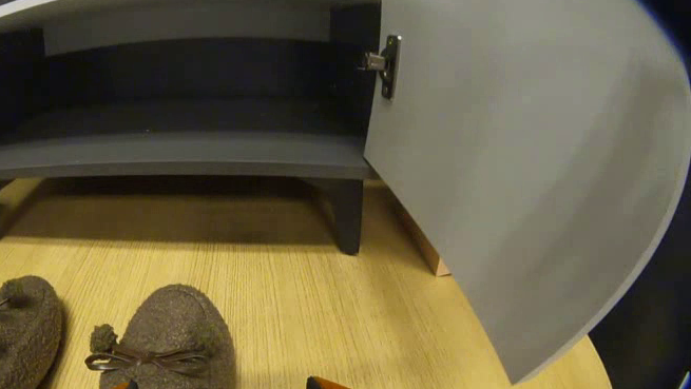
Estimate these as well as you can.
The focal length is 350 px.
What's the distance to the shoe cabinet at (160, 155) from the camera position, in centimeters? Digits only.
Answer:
28.2
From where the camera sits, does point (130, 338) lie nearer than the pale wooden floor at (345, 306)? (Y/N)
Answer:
Y.
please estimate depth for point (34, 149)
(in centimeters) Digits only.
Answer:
25.9
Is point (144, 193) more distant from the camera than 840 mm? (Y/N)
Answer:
N.
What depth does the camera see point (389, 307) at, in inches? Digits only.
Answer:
13.4
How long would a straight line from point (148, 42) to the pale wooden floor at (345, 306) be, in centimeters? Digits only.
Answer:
55.3
